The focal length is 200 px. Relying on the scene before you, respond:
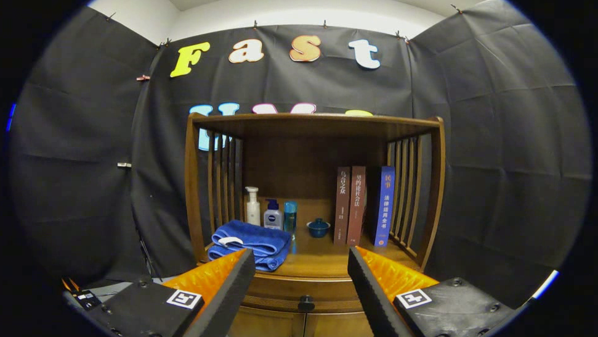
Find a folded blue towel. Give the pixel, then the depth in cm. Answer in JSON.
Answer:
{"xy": [250, 244], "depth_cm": 42.8}

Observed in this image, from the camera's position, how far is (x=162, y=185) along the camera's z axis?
1042 millimetres

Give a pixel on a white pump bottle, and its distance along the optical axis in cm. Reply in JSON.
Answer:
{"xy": [253, 207], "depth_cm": 60.0}

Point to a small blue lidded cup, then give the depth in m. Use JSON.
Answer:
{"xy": [318, 226], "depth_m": 0.599}

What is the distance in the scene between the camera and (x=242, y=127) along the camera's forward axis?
0.482 meters

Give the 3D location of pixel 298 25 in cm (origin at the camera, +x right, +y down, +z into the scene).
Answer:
(-1.3, -127.8, 119.1)

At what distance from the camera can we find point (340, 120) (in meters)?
0.370

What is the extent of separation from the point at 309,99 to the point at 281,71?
0.284 metres

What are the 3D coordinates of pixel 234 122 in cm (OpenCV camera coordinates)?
(-14.1, -11.5, 41.5)

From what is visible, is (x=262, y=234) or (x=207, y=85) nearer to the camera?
(x=262, y=234)

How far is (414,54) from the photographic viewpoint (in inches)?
44.29

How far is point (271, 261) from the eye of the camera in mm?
399

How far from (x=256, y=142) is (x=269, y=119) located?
37.0 cm

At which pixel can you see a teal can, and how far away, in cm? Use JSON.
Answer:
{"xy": [290, 215], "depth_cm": 58.9}

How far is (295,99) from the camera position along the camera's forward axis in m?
1.124

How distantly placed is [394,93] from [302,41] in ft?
2.530

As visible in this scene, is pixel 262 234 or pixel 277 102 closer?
pixel 262 234

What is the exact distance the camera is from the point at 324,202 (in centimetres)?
71.2

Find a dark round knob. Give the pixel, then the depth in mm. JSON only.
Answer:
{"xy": [306, 304], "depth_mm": 352}

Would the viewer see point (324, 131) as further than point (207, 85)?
No

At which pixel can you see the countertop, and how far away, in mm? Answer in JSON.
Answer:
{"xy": [329, 257], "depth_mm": 473}

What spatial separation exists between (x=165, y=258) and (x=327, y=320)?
4.046ft

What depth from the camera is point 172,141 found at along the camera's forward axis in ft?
3.437
